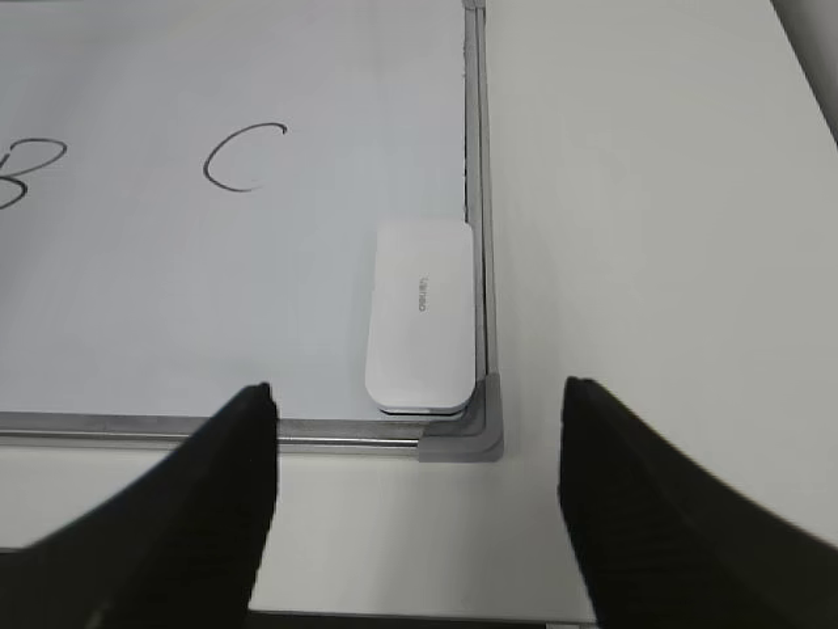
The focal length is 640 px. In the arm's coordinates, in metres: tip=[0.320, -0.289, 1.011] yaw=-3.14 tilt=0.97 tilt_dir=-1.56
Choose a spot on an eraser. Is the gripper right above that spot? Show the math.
Eraser: at (419, 315)
Going straight down, the gripper lands at: (416, 588)
Offset right in the image ≈ 0.004 m
Offset up in the image ≈ 0.144 m
Image right, in the arm's axes = (cos(yaw), sin(yaw)) = (cos(-3.14), sin(-3.14)) = (-1.000, -0.002)
Image up, in the arm's axes = (-sin(yaw), cos(yaw)) = (0.002, -1.000)
Move = offset right · image right + offset up · image up = 0.004 · (-1.000, -0.002) + 0.144 · (0.002, -1.000) = (-0.004, -0.144) m
New position = tip + move = (0.320, -0.289) + (-0.004, -0.144) = (0.316, -0.433) m
Length of the move = √((-0.004)² + (-0.144)²) = 0.144 m
Lined up (within 0.02 m)? 0.144 ≥ 0.02, so no
